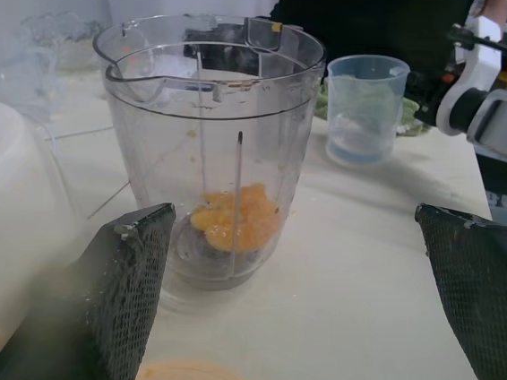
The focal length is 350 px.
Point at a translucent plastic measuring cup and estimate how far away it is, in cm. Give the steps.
Position in the image: (367, 83)
Opposite edges: (328, 109), (402, 110)
Size in pixels = √((402 - 328)² + (110 - 109)²) = 74 px
Physical size ≈ 8.5 cm
Depth = focal length · physical size / size in pixels = 350 · 8.5 / 74 = 40.2 cm
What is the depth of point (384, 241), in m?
0.33
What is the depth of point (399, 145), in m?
0.48
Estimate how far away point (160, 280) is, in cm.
8.6
